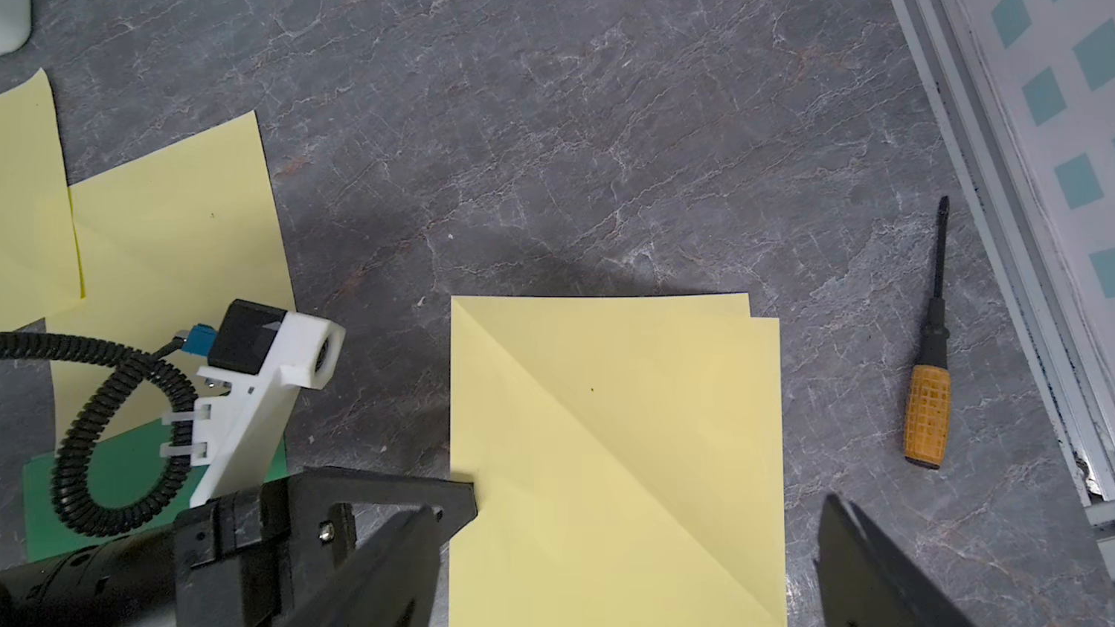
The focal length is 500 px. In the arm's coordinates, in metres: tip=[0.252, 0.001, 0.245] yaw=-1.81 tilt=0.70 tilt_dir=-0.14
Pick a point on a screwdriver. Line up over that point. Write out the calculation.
Screwdriver: pixel (929, 401)
Where the gripper would land: (645, 456)
Gap right in the picture ≈ 0.169 m
Gap up in the picture ≈ 0.025 m
Picture right, in the arm's axes = (cos(yaw), sin(yaw)) = (cos(-1.81), sin(-1.81)) = (-0.237, -0.972)
Picture up, in the arm's axes = (-sin(yaw), cos(yaw)) = (0.972, -0.237)
Move = gap right × picture right + gap up × picture up = 0.169 × (-0.237, -0.972) + 0.025 × (0.972, -0.237) = (-0.016, -0.170) m
Target = tip + move = (0.252, 0.001) + (-0.016, -0.170) = (0.236, -0.169) m
Distance to move = √((-0.016)² + (-0.170)²) = 0.171 m
Lined up already (within 0.02 m)? 0.171 ≥ 0.02, so no
